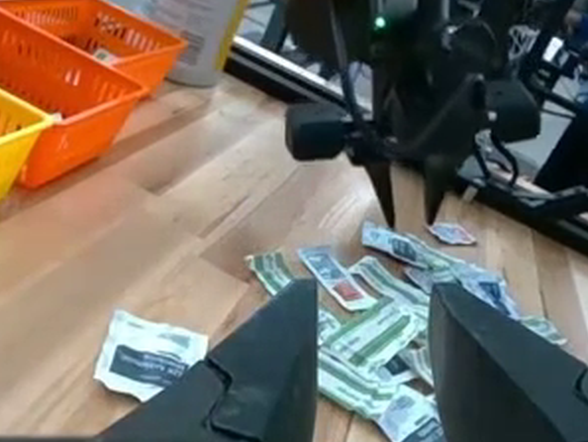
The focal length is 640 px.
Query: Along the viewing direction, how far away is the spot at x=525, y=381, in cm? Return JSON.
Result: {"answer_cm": 7}
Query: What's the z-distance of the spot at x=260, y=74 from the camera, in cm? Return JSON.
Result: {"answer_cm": 77}
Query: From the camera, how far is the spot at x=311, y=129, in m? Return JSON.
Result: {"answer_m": 0.46}
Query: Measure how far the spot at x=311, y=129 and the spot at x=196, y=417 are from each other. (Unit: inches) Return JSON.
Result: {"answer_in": 16}
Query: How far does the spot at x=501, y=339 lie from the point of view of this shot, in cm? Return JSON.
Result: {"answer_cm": 8}
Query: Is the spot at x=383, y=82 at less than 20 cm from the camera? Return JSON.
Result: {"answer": false}
